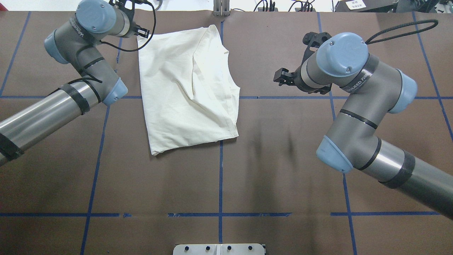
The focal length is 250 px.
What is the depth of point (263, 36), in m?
0.995
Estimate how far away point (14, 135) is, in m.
0.506
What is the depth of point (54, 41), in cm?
59.9
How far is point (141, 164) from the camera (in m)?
0.809
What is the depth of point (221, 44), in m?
0.973
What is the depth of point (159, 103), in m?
0.865
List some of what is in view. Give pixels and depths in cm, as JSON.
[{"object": "aluminium frame post", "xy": [221, 7], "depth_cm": 99.0}]
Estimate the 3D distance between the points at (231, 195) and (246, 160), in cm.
12.2
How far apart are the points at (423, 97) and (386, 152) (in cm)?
62.6
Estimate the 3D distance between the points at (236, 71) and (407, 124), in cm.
63.2
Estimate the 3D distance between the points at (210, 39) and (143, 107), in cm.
37.3
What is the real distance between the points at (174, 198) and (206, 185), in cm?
10.8
